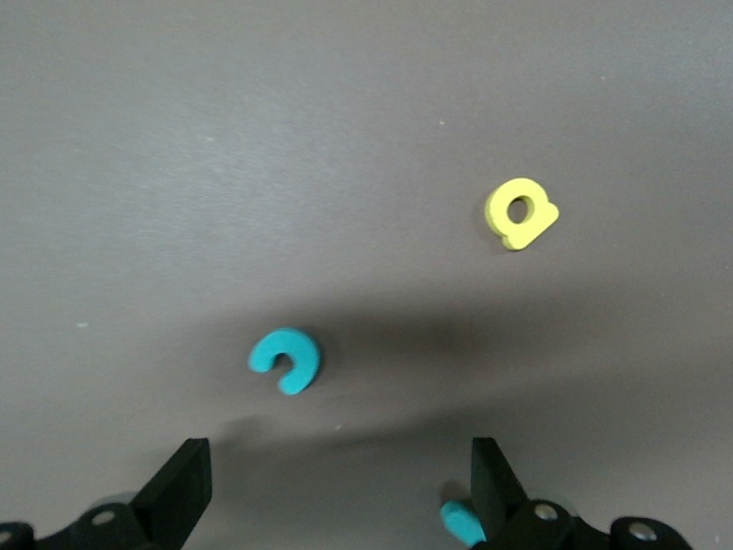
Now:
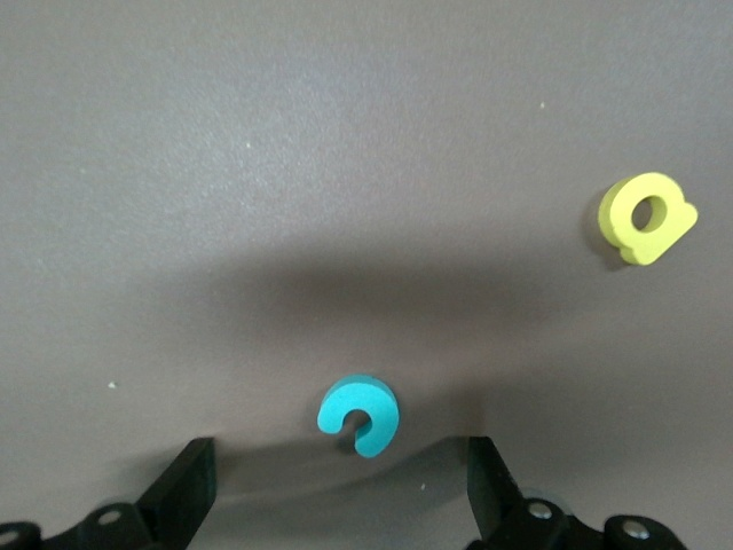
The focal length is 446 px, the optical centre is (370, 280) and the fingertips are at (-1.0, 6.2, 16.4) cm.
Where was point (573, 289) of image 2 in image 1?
[465, 268]
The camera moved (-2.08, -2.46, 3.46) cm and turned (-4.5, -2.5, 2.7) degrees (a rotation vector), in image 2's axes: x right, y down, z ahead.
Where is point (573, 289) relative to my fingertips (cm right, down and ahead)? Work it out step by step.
Same point in image 1: (465, 268)
Lens distortion: small
With the camera's turn undone = (465, 268) rotated by (4.5, 2.5, -2.7) degrees = (485, 227)
Shift in x = 485 − 573 = -88 px
Pixels from centre = 485 − 370 = 115 px
Depth = (focal length × move right − pixels from centre × move ahead) ÷ shift = (446 × (-2.08) − 115 × 3.46) ÷ (-88) = (-927.68 − 397.9) ÷ (-88) = -1325.58 ÷ (-88) = 15.1 cm
Right of the camera = (x − centre x) × depth ÷ focal length = (573 − 370) × 15.1 ÷ 446 = 6.9 cm
Down from the camera = (y − centre y) × depth ÷ focal length = (289 − 280) × 15.1 ÷ 446 = 0.3 cm
From the fingertips = (right, down, depth) − fingertips = (6.9, 0.3, 15.1) − (-1.0, 6.2, 16.4) = (7.9, -5.9, -1.3) cm
Would the fingertips close on that exact spot? no
